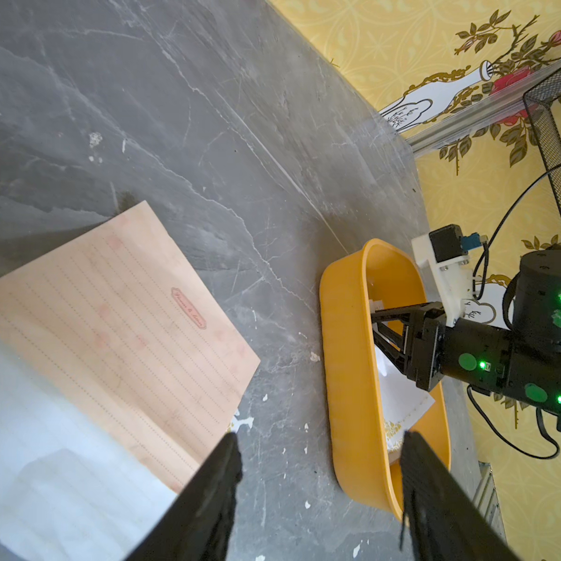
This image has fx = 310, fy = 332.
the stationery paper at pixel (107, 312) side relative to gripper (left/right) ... Left
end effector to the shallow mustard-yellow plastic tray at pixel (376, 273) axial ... 11.1 in
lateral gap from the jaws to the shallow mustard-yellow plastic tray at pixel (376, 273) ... Right 2.9 in
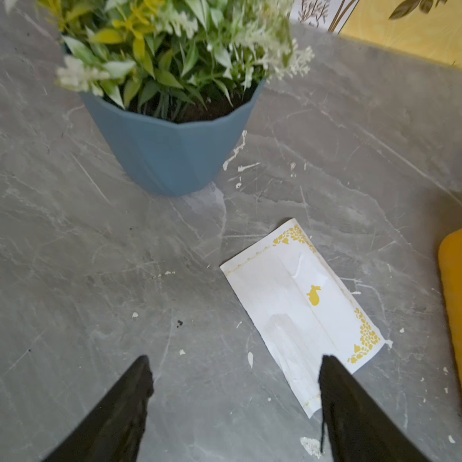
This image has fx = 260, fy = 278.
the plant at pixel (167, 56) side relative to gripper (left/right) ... Left
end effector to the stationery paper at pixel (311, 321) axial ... 4.5 in
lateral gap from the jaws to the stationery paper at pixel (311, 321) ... Right 2.9 in
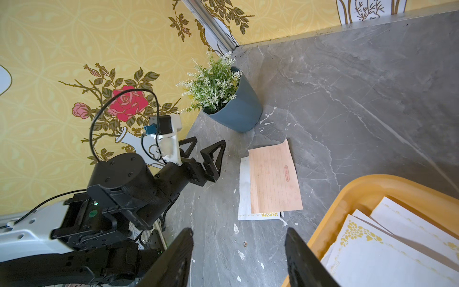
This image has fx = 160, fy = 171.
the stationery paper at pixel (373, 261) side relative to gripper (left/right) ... Right
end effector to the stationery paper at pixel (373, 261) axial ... 2.3 in
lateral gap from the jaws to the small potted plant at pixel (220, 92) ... Left 1.3 in
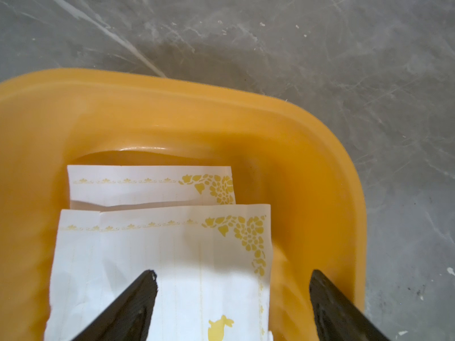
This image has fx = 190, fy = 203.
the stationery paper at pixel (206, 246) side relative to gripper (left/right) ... Left
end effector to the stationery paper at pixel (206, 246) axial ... 0.9 in
